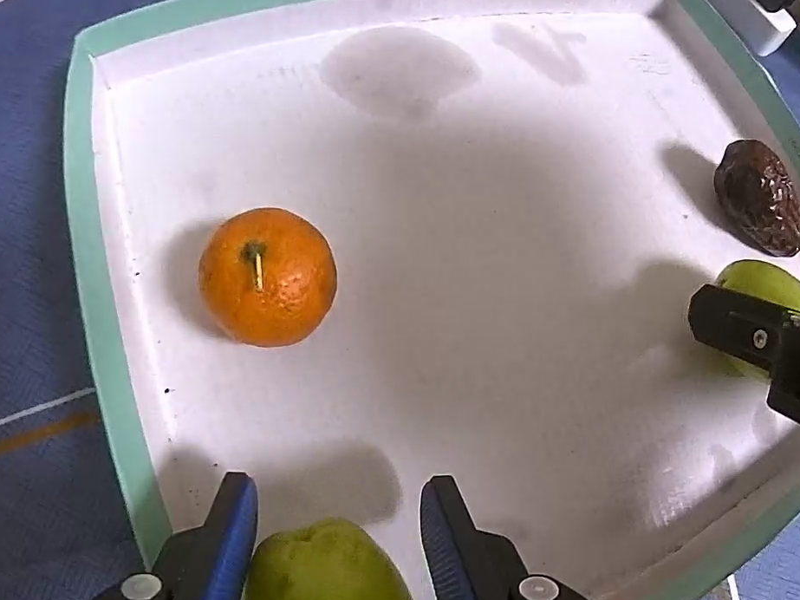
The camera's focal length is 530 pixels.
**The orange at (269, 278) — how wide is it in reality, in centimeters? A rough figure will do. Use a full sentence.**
To fit around the orange at (269, 278), the fingers should spread 3 centimeters.

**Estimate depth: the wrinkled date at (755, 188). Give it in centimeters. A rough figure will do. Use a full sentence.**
The range from the camera to the wrinkled date at (755, 188) is 15 centimeters.

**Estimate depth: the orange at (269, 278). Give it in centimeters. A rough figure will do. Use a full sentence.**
Relative to the camera, the orange at (269, 278) sits at a depth of 12 centimeters.

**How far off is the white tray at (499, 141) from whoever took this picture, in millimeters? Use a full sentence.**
The white tray at (499, 141) has a depth from the camera of 172 millimeters.

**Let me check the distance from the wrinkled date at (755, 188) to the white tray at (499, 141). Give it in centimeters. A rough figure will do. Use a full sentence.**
The actual distance between the wrinkled date at (755, 188) and the white tray at (499, 141) is close to 10 centimeters.

